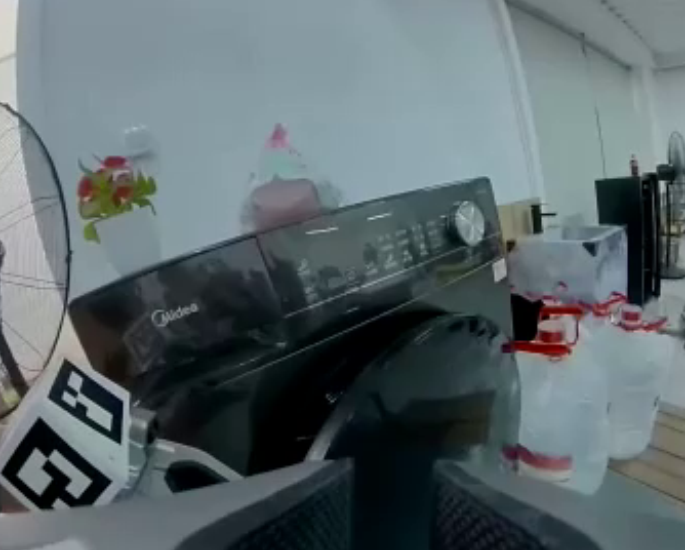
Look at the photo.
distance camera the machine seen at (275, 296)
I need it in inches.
12.8 in

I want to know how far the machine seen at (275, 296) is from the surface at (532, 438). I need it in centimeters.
57.1 cm

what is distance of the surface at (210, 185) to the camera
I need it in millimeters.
1003 mm

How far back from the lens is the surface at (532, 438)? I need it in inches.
19.7 in

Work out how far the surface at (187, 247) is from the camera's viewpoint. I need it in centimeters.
98.4 cm

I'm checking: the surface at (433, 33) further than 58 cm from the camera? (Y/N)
Y

